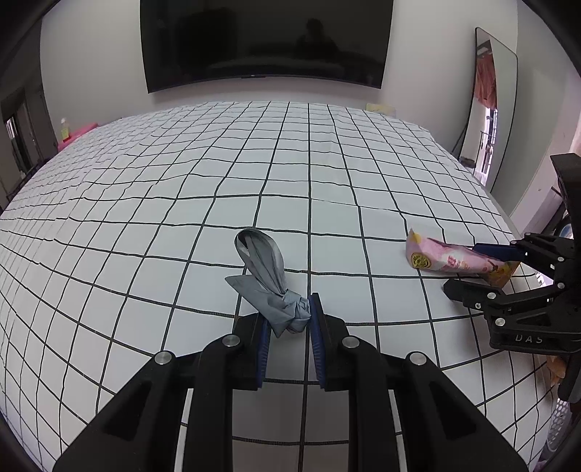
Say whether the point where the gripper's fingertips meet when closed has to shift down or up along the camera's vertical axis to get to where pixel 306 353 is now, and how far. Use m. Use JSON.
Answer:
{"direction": "down", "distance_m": 0.032}

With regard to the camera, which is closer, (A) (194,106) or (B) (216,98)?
(A) (194,106)

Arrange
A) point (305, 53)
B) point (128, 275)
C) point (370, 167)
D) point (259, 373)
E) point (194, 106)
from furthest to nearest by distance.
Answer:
point (305, 53) → point (194, 106) → point (370, 167) → point (128, 275) → point (259, 373)

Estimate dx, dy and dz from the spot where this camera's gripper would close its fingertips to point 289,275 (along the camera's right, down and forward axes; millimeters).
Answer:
(0, -12, 28)

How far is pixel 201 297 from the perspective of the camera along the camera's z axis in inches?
5.63

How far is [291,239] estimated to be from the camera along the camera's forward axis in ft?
0.591

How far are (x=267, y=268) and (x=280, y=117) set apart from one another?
0.372 metres

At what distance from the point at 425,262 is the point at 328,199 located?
0.111 m

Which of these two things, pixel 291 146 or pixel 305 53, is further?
pixel 305 53

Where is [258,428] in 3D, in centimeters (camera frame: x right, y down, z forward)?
(-1.8, 10.3, 9.0)

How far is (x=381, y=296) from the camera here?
0.489ft

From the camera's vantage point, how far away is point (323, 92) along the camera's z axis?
1050 mm

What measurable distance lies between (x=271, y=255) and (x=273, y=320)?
0.035 metres

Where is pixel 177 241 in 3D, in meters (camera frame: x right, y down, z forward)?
(-0.098, -0.002, 0.175)

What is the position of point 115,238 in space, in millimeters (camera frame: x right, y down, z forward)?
(-176, -4, 173)

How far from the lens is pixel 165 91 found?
1017 millimetres

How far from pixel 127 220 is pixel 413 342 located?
0.281 metres

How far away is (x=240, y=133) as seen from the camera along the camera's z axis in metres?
0.326

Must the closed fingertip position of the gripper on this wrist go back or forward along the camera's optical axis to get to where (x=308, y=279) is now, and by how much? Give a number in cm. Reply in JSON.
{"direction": "forward", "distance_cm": 2.6}

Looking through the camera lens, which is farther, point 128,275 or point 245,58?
point 245,58

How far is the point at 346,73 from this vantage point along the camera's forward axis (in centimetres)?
91.6

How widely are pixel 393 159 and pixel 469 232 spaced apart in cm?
15.7

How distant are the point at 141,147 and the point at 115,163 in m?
0.061

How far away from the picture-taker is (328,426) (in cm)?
9.2

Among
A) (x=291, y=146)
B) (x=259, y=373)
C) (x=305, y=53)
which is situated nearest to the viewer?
(x=259, y=373)

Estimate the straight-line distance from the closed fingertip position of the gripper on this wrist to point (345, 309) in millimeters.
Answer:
40

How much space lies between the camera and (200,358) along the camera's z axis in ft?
0.208
